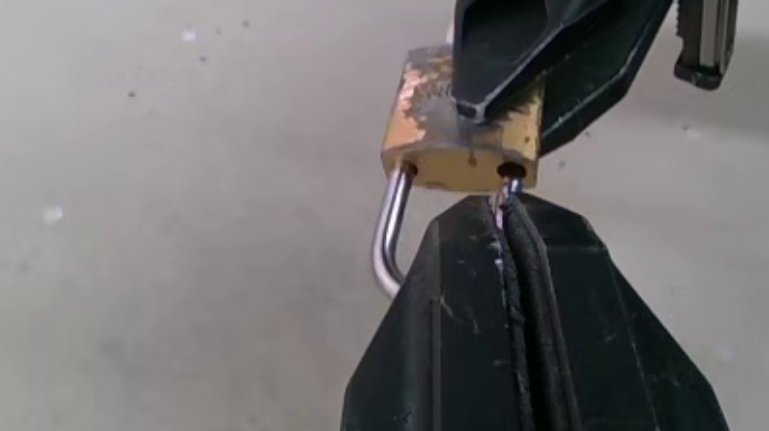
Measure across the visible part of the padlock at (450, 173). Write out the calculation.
Actual span ≈ 2.3 cm
Edge pixels: (385, 167), (536, 181)
Span in the image = √((536 − 385)² + (181 − 167)²) = 152 px
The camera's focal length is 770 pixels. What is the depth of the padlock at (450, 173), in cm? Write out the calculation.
Distance from the camera = focal length × actual span / span in the image = 770 × 2.3 / 152 = 11.7 cm
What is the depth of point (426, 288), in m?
0.073
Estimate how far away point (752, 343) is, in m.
0.209
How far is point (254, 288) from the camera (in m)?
0.200
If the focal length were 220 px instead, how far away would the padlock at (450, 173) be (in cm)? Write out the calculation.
Distance from the camera = focal length × actual span / span in the image = 220 × 2.3 / 152 = 3.3 cm
